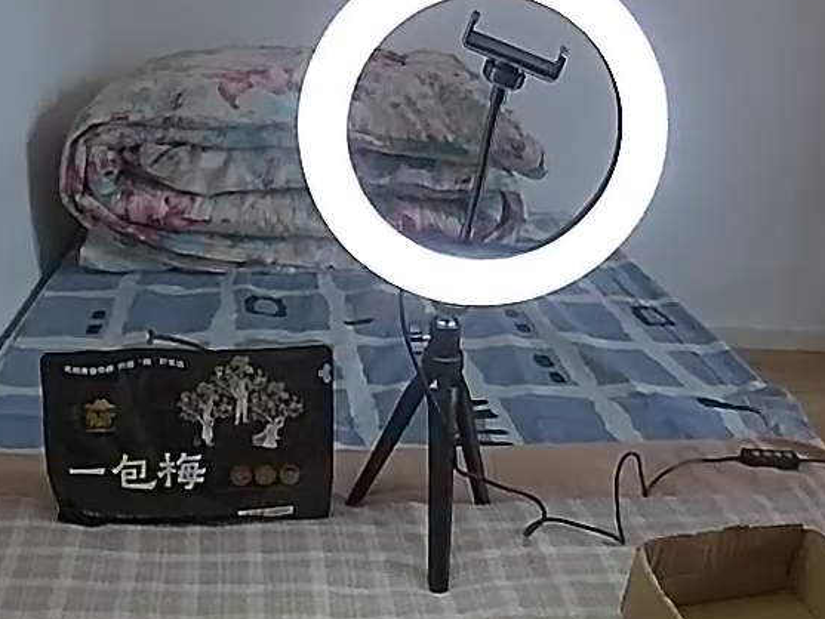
(1) How wide should I open the fingers to get around the black bag at (147, 431) in cm? Format: JSON
Solution: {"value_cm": 14.4}
(2) What's the span of the black bag at (147, 431) along its longest direction in cm? Format: JSON
Solution: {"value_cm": 23.6}
